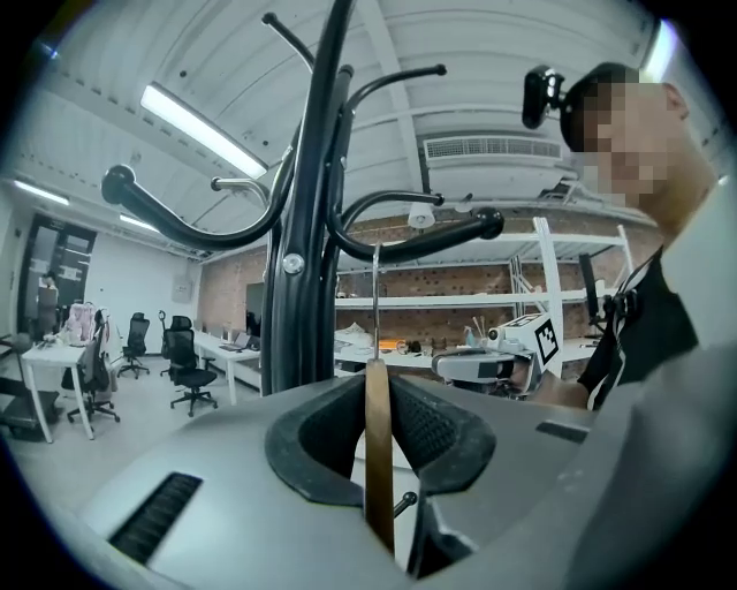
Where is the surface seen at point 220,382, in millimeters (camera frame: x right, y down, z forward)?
(-2669, 1574, 2328)

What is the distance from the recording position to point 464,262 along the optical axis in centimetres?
163.5

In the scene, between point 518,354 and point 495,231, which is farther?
point 518,354

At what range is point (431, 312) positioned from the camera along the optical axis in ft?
5.758

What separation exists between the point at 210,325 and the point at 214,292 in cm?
78.4

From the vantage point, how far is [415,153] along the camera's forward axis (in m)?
1.259

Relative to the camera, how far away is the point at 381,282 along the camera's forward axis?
77.18 inches

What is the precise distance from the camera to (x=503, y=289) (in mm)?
1531

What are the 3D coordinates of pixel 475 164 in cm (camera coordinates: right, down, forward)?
(95.0, -118.2, 122.9)

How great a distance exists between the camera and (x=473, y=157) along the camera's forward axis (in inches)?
45.00

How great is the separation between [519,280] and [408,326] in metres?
1.215

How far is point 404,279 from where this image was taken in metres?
1.886

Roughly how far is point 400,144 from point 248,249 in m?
3.171

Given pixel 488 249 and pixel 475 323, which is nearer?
pixel 488 249

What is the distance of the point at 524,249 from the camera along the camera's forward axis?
1.183m

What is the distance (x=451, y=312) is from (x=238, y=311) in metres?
3.475

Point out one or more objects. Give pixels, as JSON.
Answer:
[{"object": "hanger", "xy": [379, 461]}]

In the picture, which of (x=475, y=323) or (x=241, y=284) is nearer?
(x=475, y=323)
